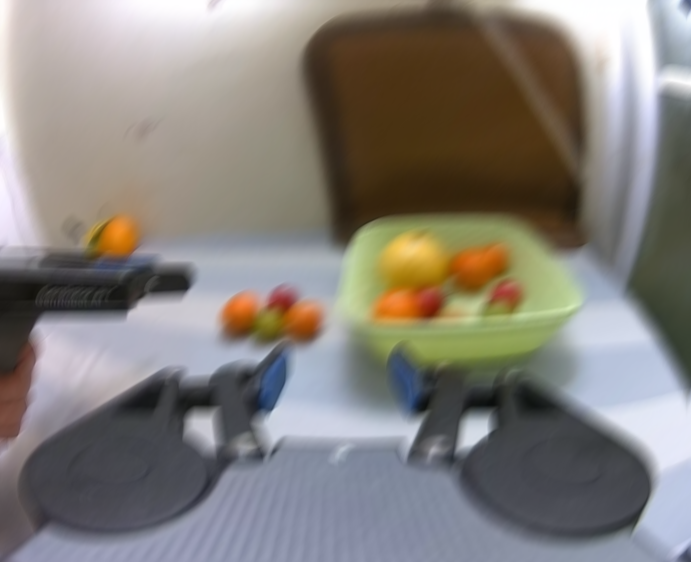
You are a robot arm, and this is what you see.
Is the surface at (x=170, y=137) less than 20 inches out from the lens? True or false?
true
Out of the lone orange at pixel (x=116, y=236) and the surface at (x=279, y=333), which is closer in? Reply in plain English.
Between the lone orange at pixel (x=116, y=236) and the surface at (x=279, y=333), the lens is nearest to the surface at (x=279, y=333).
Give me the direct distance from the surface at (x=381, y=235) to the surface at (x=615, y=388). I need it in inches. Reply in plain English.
The surface at (x=381, y=235) and the surface at (x=615, y=388) sit about 9.6 inches from each other.
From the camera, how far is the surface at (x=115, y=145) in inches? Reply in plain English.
From the lens, the surface at (x=115, y=145) is about 16.1 inches away.
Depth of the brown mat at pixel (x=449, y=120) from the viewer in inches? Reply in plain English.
The brown mat at pixel (x=449, y=120) has a depth from the camera of 11.9 inches.
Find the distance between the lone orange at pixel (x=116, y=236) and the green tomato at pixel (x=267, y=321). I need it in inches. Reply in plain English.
Measured point to point, the lone orange at pixel (x=116, y=236) and the green tomato at pixel (x=267, y=321) are 15.6 inches apart.
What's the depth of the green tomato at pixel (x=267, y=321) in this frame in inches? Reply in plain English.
The green tomato at pixel (x=267, y=321) lies at roughly 10.1 inches from the camera.
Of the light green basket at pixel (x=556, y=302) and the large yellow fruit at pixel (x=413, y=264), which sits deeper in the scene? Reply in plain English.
Of the light green basket at pixel (x=556, y=302) and the large yellow fruit at pixel (x=413, y=264), the one sitting further away is the large yellow fruit.
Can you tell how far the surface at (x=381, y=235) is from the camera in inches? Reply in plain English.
Measured from the camera, the surface at (x=381, y=235) is 11.9 inches away.
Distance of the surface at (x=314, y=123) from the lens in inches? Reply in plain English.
From the lens, the surface at (x=314, y=123) is about 13.9 inches away.
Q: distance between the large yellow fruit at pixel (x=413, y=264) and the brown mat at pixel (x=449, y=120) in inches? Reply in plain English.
The real-world distance between the large yellow fruit at pixel (x=413, y=264) and the brown mat at pixel (x=449, y=120) is approximately 7.0 inches.
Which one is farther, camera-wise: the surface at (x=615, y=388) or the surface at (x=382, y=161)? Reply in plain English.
Of the surface at (x=615, y=388) and the surface at (x=382, y=161), the more remote from the camera is the surface at (x=382, y=161).
